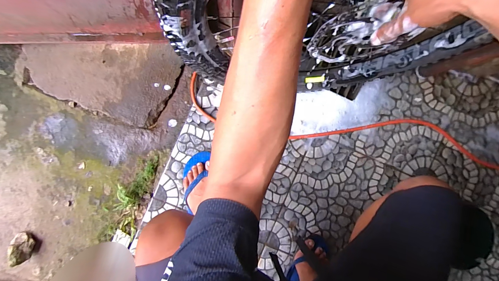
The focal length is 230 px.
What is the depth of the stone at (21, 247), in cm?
74.1
